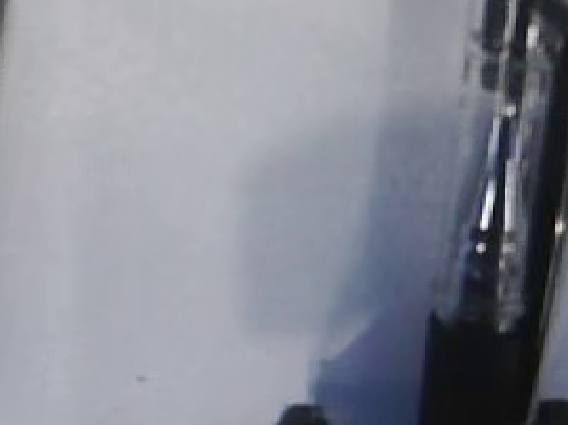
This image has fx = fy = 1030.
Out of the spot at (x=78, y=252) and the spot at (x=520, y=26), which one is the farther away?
the spot at (x=78, y=252)

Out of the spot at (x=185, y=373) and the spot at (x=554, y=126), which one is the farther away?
the spot at (x=185, y=373)

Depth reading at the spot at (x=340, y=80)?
approximately 11.2 cm

